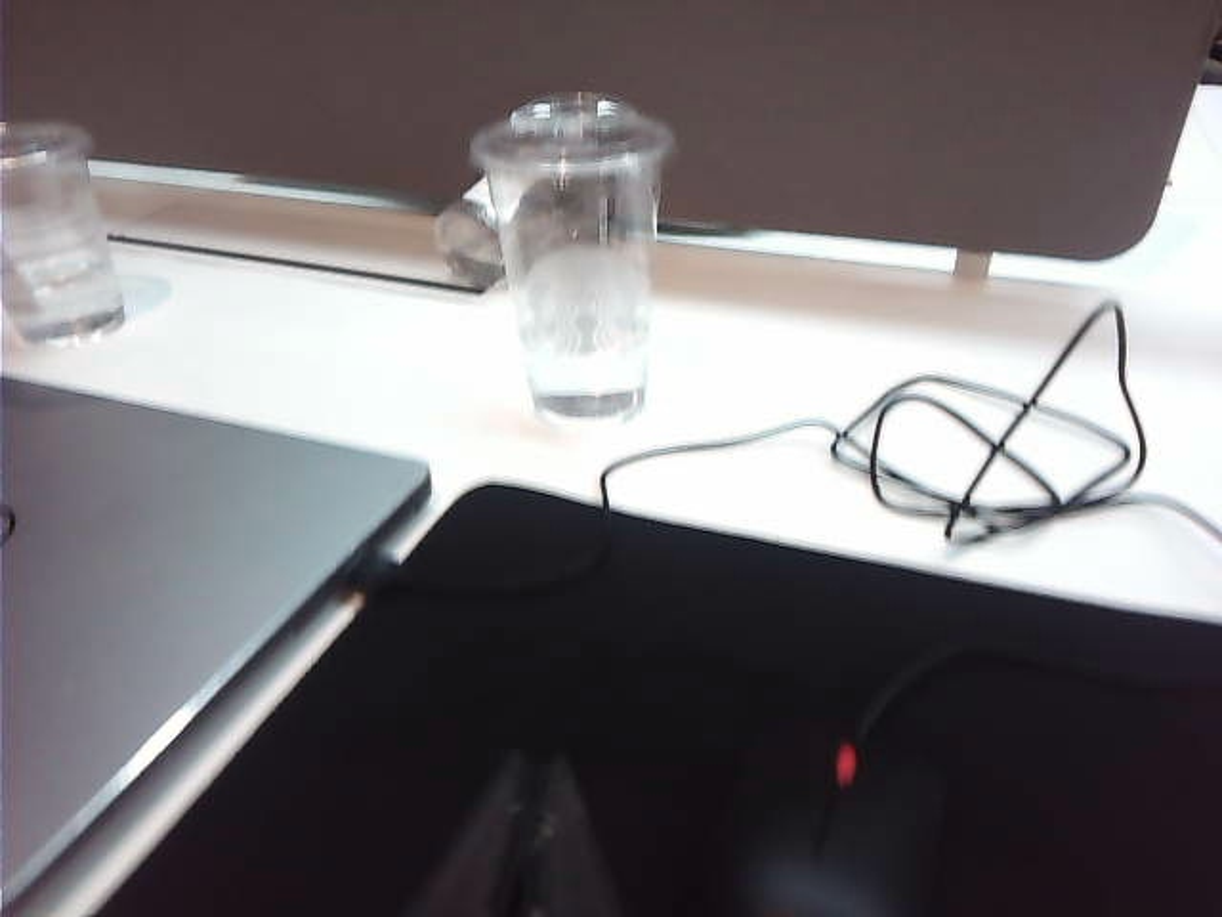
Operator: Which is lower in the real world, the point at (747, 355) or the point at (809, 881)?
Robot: the point at (747, 355)
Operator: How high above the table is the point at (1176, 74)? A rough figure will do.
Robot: 14 centimetres
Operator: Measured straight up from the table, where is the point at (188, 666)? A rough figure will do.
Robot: 2 centimetres
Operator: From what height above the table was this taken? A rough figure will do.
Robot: 25 centimetres
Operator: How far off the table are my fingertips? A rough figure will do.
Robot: 16 centimetres
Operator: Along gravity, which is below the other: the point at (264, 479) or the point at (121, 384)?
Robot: the point at (121, 384)
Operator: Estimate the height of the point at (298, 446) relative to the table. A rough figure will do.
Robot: 2 centimetres
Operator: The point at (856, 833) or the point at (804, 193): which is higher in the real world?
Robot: the point at (804, 193)
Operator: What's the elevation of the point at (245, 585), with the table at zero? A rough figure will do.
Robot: 2 centimetres
